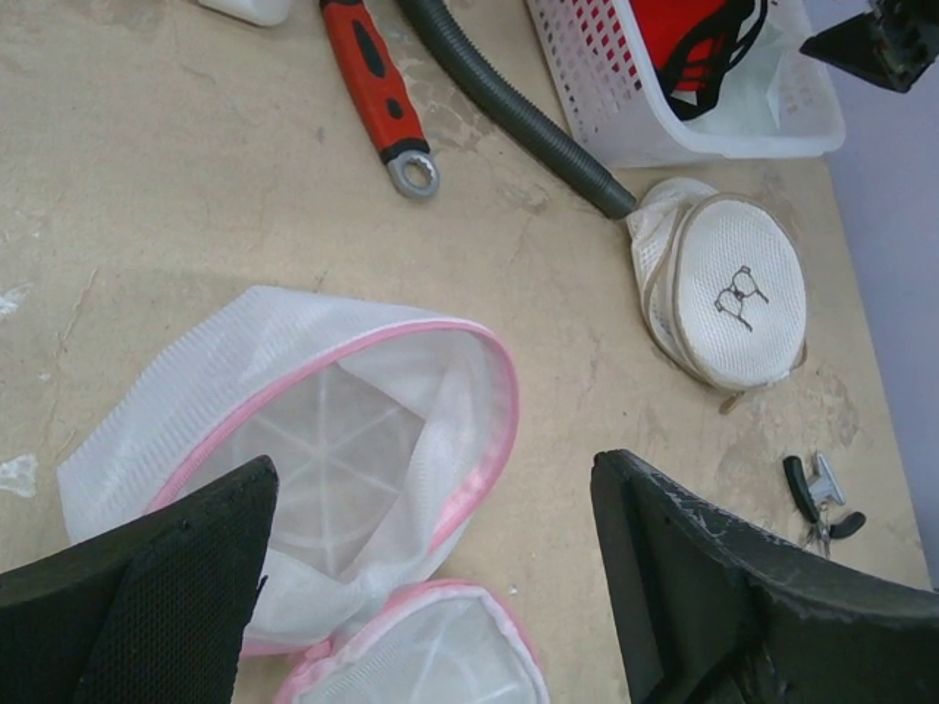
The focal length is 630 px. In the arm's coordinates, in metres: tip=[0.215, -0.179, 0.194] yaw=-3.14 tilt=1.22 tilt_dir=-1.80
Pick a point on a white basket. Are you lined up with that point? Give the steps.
White basket: at (630, 131)
Going straight down, the gripper lands at: (243, 516)
Offset right in the picture ≈ 0.206 m
Offset up in the picture ≈ 0.259 m
Picture right, in the arm's axes = (cos(yaw), sin(yaw)) = (cos(-3.14), sin(-3.14)) = (-1.000, -0.002)
Picture up, in the arm's axes = (-sin(yaw), cos(yaw)) = (0.002, -1.000)
Move = offset right × picture right + offset up × picture up = 0.206 × (-1.000, -0.002) + 0.259 × (0.002, -1.000) = (-0.205, -0.259) m
Target = tip + move = (0.215, -0.179) + (-0.205, -0.259) = (0.010, -0.438) m
Distance to move = √((-0.205)² + (-0.259)²) = 0.330 m
Lined up (within 0.02 m)? 0.330 ≥ 0.02, so no
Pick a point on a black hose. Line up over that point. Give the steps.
Black hose: at (487, 88)
Going straight down, the gripper lands at: (243, 516)
Offset right in the picture ≈ 0.122 m
Offset up in the picture ≈ 0.289 m
Picture right, in the arm's axes = (cos(yaw), sin(yaw)) = (cos(-3.14), sin(-3.14)) = (-1.000, -0.002)
Picture up, in the arm's axes = (-sin(yaw), cos(yaw)) = (0.002, -1.000)
Move = offset right × picture right + offset up × picture up = 0.122 × (-1.000, -0.002) + 0.289 × (0.002, -1.000) = (-0.121, -0.289) m
Target = tip + move = (0.215, -0.179) + (-0.121, -0.289) = (0.094, -0.468) m
Distance to move = √((-0.121)² + (-0.289)²) = 0.313 m
Already lined up (within 0.02 m)? 0.313 ≥ 0.02, so no
